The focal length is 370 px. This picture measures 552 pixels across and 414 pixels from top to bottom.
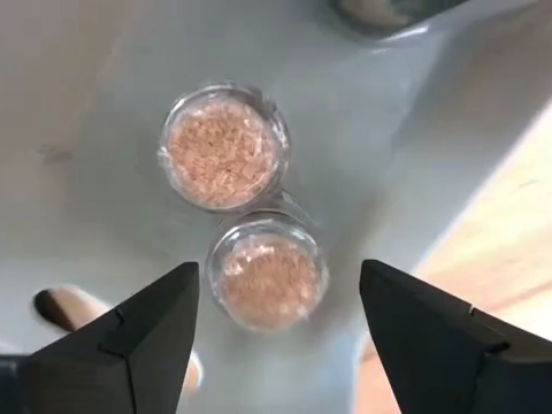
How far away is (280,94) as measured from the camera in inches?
5.87

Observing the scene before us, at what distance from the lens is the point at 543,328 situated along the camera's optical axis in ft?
0.63

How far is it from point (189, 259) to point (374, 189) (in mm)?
89

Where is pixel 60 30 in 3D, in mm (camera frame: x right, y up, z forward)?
(-80, 66, 132)

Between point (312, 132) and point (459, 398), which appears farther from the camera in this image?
point (312, 132)

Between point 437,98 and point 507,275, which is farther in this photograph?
point 507,275

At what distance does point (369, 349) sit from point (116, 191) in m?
0.14

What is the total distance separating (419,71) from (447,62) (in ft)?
0.04

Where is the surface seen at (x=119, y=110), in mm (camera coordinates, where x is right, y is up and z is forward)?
(-65, 40, 149)

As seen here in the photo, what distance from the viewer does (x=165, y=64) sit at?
0.14m

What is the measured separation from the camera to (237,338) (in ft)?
0.61

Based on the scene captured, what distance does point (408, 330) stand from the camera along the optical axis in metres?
0.08

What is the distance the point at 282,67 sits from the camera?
146mm

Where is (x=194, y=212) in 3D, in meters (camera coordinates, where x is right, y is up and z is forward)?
(-0.036, -0.002, 0.164)

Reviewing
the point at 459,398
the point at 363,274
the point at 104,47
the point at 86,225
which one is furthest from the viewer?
the point at 86,225

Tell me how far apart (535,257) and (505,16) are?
0.348 ft

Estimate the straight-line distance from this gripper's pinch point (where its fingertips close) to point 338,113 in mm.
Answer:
77

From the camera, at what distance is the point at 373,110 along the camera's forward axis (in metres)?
0.15

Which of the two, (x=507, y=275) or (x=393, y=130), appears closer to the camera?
(x=393, y=130)

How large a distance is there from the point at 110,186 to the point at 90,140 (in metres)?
0.02

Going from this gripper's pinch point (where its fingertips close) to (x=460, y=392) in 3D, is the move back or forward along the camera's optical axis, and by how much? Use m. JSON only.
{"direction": "back", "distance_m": 0.043}

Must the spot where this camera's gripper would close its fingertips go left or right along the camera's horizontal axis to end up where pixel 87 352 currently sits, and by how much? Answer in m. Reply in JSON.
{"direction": "left", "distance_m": 0.031}

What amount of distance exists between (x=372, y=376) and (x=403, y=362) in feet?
0.41

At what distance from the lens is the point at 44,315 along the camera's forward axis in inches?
6.92

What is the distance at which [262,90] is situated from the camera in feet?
0.49

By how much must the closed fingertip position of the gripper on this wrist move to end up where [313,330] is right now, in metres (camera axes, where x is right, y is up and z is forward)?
(0.017, -0.041, 0.076)

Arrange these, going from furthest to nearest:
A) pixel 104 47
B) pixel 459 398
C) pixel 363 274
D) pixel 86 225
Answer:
pixel 86 225
pixel 104 47
pixel 363 274
pixel 459 398
